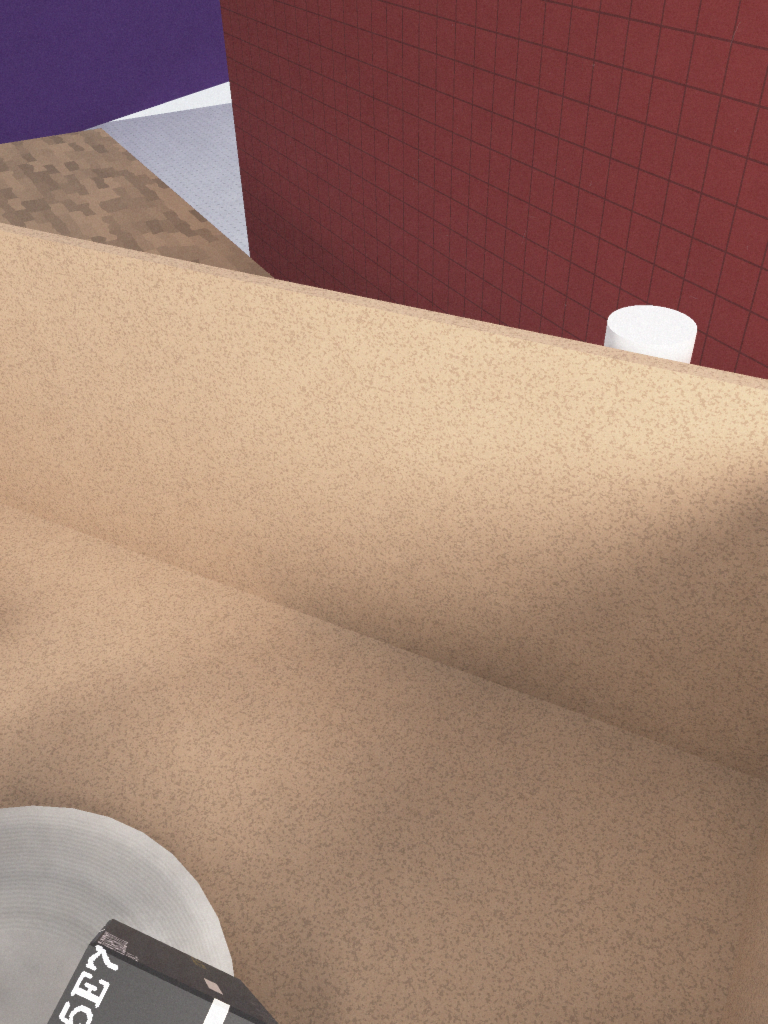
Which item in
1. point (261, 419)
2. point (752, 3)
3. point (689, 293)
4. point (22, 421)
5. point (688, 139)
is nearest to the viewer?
point (261, 419)

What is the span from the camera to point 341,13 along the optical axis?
85.7 cm

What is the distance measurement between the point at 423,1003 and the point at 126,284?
0.932 ft

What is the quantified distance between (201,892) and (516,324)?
582mm

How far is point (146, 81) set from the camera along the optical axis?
447.7 centimetres

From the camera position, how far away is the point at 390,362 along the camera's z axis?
0.316 m

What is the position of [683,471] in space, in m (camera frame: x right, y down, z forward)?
(0.097, -0.013, 0.286)

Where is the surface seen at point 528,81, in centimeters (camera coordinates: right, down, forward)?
(10.7, -31.8, 65.3)

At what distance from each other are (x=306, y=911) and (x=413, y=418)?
0.179 metres

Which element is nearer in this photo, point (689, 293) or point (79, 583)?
point (79, 583)

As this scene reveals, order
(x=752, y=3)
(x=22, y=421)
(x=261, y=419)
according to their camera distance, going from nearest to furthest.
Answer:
1. (x=261, y=419)
2. (x=22, y=421)
3. (x=752, y=3)

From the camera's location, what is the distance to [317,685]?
39.0 centimetres

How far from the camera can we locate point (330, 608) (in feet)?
1.357

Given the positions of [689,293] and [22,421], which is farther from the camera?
[689,293]

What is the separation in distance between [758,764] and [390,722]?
146 millimetres

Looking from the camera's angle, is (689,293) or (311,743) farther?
(689,293)

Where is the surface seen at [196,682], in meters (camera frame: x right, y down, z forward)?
(-0.083, 0.076, 0.393)

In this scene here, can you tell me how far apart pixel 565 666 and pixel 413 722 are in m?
0.068

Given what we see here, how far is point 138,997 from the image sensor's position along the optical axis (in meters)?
0.150

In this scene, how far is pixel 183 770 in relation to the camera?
0.357 metres

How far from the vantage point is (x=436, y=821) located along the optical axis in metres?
0.337

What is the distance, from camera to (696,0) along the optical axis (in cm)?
50.7

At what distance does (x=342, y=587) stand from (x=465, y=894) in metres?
0.142
